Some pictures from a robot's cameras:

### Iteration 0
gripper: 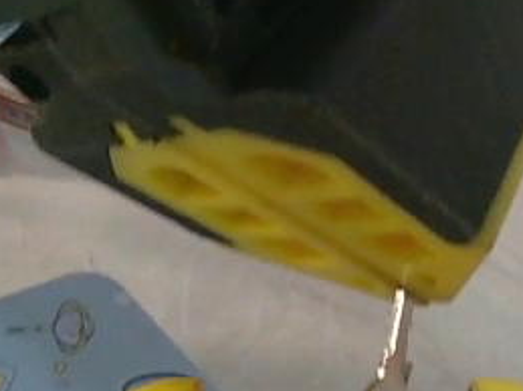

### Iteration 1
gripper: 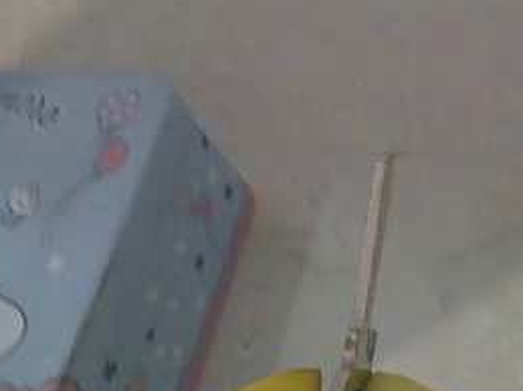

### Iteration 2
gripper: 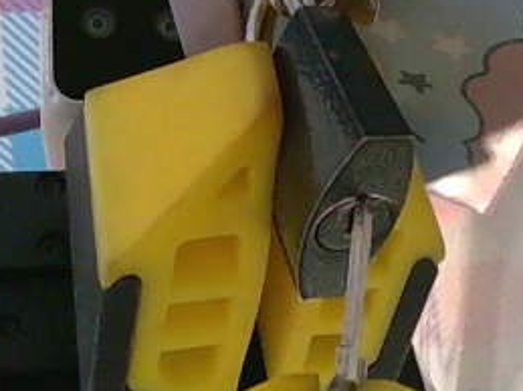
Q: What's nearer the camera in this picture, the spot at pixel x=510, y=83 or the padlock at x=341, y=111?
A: The padlock at x=341, y=111.
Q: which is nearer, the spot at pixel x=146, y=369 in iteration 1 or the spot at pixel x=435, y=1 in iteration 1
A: The spot at pixel x=146, y=369 in iteration 1.
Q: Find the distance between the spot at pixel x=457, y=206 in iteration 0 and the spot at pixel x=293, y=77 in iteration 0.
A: About 2.8 cm.
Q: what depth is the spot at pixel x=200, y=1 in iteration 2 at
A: About 14.2 cm.
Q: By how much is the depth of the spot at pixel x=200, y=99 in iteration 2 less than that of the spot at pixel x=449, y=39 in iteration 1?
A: 20.4 cm.
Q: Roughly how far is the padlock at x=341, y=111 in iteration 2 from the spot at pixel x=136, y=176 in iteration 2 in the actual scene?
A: About 3.4 cm.
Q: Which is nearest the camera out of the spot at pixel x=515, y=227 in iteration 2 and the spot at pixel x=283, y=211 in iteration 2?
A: The spot at pixel x=283, y=211 in iteration 2.
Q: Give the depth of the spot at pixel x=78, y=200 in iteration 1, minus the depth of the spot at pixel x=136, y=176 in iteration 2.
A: 13.9 cm.
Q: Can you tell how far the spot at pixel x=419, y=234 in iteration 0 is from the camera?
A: About 9.4 cm.
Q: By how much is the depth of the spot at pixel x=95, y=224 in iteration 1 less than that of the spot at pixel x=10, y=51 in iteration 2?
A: 47.9 cm.
